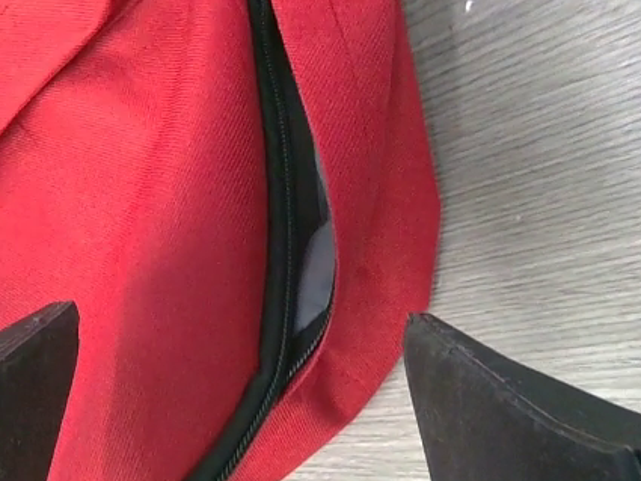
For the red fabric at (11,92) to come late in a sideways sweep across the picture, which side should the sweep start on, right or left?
right
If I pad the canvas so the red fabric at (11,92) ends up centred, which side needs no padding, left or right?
right
